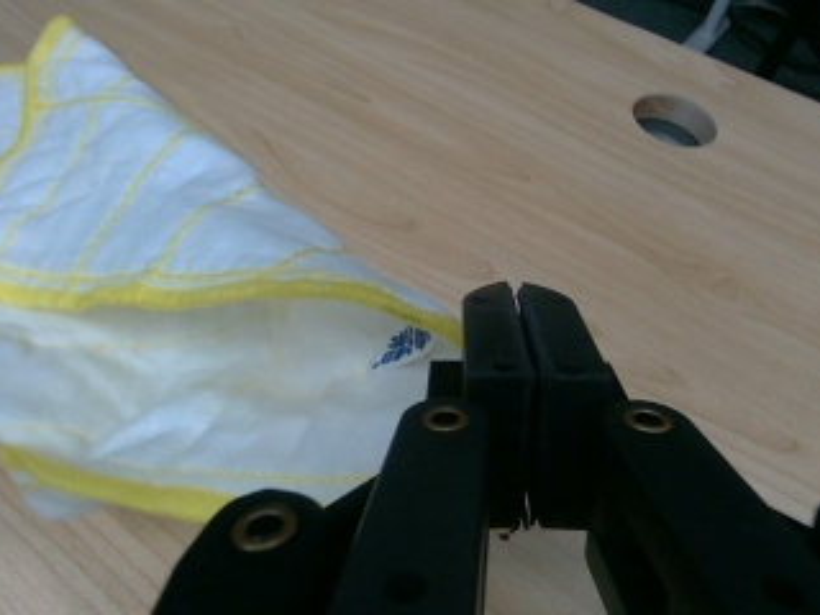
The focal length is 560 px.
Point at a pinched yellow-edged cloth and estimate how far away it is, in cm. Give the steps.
Position in the image: (162, 339)
Edge pixels: (4, 457), (236, 157)
Size in the image = sqrt((236 - 4)^2 + (457 - 157)^2) = 379 px
Real size ≈ 13.6 cm
Depth = focal length * real size / size in the image = 560 * 13.6 / 379 = 20.1 cm
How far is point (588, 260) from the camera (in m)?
0.249
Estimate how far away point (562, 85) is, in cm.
32.9
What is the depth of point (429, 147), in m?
0.283
